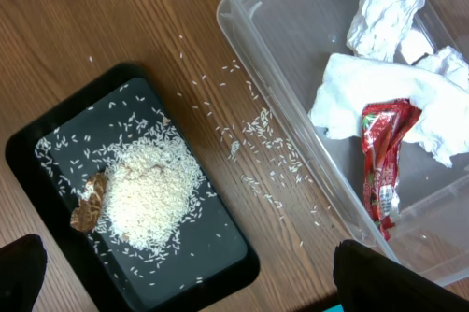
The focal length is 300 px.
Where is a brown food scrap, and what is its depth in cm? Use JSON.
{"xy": [85, 214], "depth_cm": 34.7}
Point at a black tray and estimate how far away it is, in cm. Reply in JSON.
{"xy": [222, 262], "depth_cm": 36.0}
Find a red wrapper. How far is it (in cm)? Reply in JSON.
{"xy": [390, 117], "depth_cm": 29.5}
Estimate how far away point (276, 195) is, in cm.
35.0
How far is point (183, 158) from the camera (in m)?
0.353
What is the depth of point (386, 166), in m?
0.297
